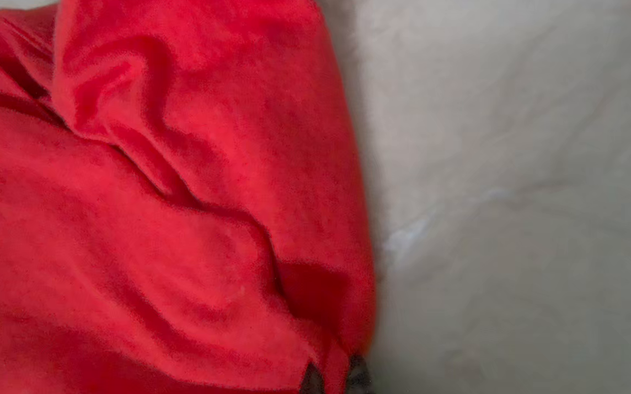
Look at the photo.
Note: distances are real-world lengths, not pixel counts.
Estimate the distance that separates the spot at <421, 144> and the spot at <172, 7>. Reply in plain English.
Measured point to point, the spot at <421, 144> and the spot at <172, 7> are 86 millimetres apart.
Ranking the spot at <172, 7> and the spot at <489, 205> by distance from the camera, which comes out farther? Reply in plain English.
When the spot at <172, 7> and the spot at <489, 205> are compared by camera distance, the farther is the spot at <172, 7>.
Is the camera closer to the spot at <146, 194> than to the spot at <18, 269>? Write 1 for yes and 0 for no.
1
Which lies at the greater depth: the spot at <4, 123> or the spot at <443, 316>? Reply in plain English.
Comparing how far the spot at <4, 123> and the spot at <443, 316> are from the camera, the farther is the spot at <4, 123>.
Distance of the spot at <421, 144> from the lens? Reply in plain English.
The camera sees the spot at <421, 144> at a depth of 101 millimetres.
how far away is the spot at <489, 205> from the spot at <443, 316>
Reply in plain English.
From the spot at <443, 316> to the spot at <489, 205> it is 29 millimetres.
